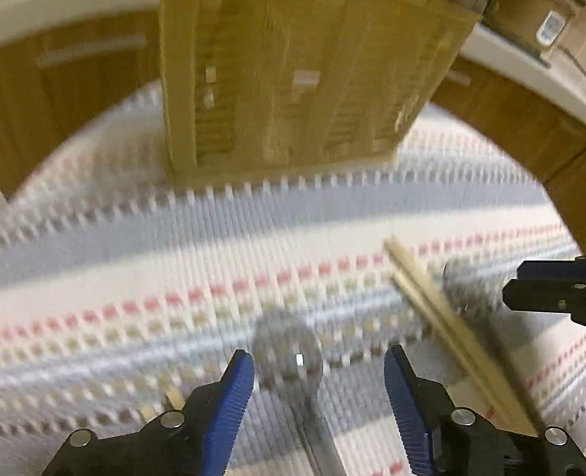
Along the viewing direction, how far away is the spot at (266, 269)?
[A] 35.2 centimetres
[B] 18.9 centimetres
B
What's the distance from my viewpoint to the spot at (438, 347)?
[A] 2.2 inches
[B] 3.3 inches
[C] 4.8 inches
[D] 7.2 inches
D
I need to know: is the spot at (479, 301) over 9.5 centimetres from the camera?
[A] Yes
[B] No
A
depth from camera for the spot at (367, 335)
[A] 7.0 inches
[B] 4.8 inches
A
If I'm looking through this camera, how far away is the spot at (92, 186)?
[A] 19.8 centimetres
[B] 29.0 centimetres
A
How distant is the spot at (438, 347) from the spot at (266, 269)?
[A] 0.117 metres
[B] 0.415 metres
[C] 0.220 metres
A
